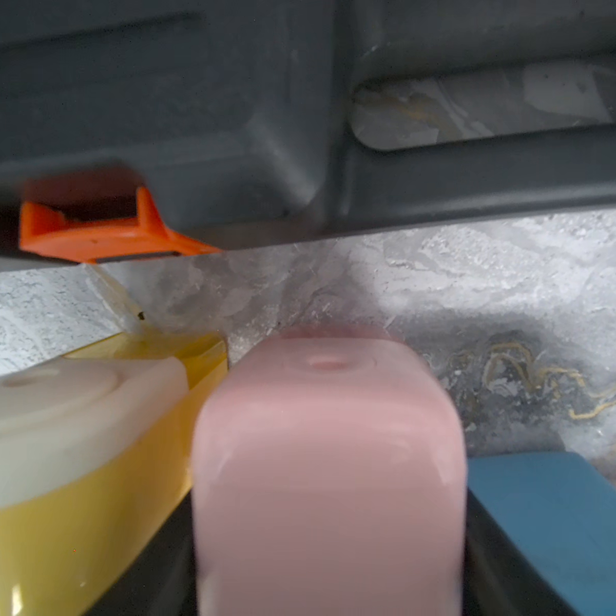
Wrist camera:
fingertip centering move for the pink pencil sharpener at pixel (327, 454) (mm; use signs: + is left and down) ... [1, -33]
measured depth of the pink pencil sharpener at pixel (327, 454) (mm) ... 65
